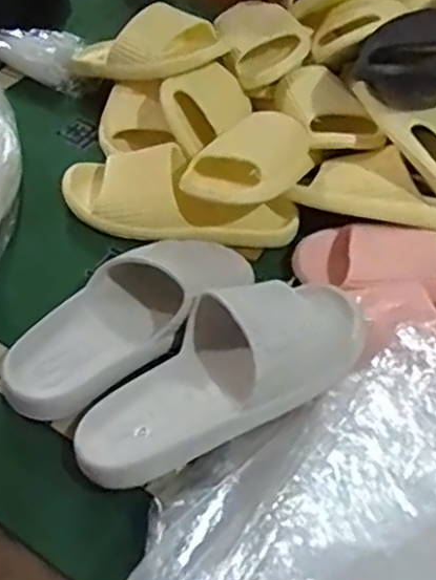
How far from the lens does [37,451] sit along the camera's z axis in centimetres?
53.7

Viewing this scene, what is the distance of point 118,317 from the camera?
614 millimetres

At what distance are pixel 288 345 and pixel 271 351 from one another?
0.015 metres

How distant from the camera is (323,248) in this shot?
2.356 feet

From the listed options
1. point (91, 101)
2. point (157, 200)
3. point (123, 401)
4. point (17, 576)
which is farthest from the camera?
point (91, 101)

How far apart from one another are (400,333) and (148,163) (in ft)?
0.990

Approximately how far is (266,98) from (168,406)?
41.4 cm

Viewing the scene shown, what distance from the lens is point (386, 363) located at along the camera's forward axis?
576 millimetres

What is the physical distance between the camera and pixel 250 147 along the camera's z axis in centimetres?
73.2

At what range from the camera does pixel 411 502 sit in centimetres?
54.1

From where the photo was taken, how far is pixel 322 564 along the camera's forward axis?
50.0 cm

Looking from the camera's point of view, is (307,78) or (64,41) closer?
(307,78)

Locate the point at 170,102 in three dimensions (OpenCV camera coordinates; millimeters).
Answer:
(-53, -212, 749)

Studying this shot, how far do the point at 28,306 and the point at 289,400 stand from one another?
294mm

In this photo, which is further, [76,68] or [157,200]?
[76,68]

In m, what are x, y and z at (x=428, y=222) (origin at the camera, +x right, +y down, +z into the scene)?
(0.199, -0.069, 0.699)

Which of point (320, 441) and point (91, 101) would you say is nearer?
point (320, 441)

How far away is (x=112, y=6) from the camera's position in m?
1.032

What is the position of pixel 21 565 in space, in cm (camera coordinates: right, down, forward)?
(-14.2, 19.6, 50.0)

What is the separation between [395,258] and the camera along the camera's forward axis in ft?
2.244

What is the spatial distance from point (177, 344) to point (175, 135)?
0.256 metres

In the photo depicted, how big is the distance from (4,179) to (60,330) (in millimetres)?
201

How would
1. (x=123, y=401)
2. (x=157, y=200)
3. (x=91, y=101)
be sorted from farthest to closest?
(x=91, y=101) > (x=157, y=200) > (x=123, y=401)
